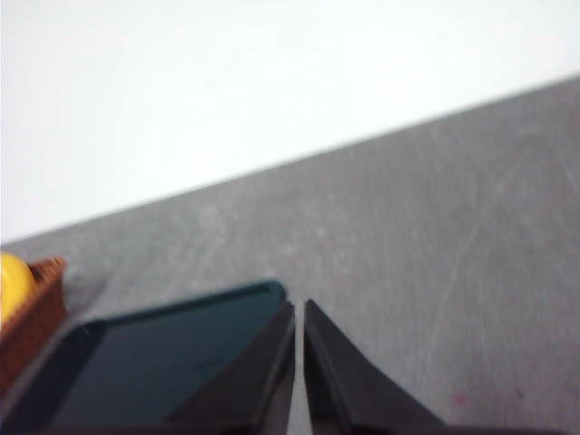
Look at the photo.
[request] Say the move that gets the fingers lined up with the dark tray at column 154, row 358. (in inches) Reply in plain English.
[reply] 5.4 in left and 7.8 in down to line up with the dark tray at column 154, row 358.
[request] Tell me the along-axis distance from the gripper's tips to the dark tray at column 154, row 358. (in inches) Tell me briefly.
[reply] About 8.5 in, forward only.
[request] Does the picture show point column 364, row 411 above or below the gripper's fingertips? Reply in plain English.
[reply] Point column 364, row 411 appears below the gripper's fingertips in the picture.
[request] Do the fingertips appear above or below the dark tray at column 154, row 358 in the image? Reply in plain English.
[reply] The fingertips appear above the dark tray at column 154, row 358 in the image.
